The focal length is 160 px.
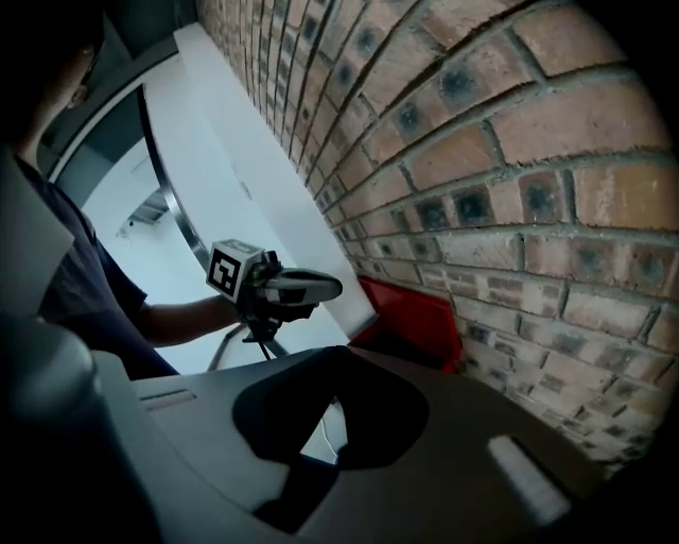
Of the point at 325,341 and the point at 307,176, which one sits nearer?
the point at 307,176

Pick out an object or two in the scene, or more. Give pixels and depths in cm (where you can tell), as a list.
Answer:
- red fire extinguisher box (416, 319): 40.8 cm
- white panel (239, 159): 47.9 cm
- brick wall (499, 159)

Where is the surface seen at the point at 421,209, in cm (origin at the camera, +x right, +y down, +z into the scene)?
(12.4, -8.8, 21.8)

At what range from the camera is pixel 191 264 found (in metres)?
2.751

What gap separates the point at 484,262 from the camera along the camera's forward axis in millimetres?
172

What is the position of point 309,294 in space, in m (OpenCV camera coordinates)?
(-0.040, 0.035, 0.211)

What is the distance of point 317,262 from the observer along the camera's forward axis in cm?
62.3

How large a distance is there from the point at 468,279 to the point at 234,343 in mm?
3991

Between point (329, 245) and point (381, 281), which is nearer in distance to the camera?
point (381, 281)

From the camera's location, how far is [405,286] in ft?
1.262

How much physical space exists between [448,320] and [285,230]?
569 mm

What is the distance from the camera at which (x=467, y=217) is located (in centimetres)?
16.3

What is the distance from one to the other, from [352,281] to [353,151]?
49.4cm

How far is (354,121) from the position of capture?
20.5 centimetres

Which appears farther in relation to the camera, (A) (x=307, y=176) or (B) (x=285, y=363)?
(A) (x=307, y=176)

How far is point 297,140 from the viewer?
38.3 centimetres

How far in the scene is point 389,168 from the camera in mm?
218

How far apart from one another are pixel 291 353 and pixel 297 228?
65.5 centimetres
